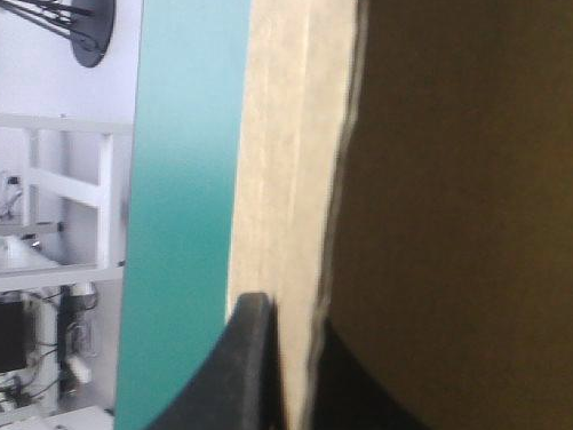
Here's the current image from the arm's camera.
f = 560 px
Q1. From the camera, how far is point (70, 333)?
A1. 2.66 m.

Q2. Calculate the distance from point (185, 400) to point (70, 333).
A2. 2.82 m.

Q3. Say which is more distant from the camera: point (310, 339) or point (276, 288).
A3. Point (276, 288).

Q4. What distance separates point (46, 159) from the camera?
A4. 2.97 m.

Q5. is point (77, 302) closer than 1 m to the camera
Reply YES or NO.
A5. NO.

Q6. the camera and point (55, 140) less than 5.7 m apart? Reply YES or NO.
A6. YES.

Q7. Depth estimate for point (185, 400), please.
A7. 0.08 m.

